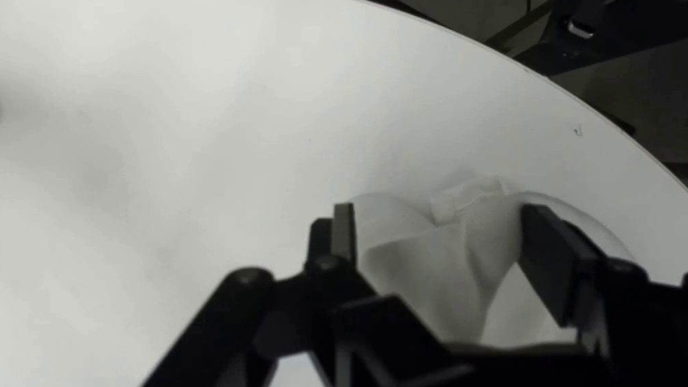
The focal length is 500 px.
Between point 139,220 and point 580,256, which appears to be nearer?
point 580,256

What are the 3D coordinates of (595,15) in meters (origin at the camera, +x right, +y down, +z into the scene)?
(0.135, -0.096, 0.265)

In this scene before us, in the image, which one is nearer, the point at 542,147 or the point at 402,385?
the point at 402,385

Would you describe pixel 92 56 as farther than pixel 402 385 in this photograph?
Yes

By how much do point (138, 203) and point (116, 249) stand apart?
3.1cm

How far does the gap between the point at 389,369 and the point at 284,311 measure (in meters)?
0.037

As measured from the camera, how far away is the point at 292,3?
0.284m

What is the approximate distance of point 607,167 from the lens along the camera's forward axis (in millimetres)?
292

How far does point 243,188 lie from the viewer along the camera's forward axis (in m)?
0.297

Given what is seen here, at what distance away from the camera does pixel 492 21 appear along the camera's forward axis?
3.579ft

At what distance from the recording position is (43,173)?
11.71 inches

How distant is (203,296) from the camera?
0.305 m

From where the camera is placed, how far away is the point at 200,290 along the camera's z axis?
304mm

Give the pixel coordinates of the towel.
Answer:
(420, 272)

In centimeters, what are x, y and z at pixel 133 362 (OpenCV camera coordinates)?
(-12.9, 10.3, 30.9)

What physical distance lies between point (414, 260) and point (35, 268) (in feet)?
0.774

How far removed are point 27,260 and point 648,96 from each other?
1.066 metres

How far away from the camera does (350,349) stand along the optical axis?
10.1 cm
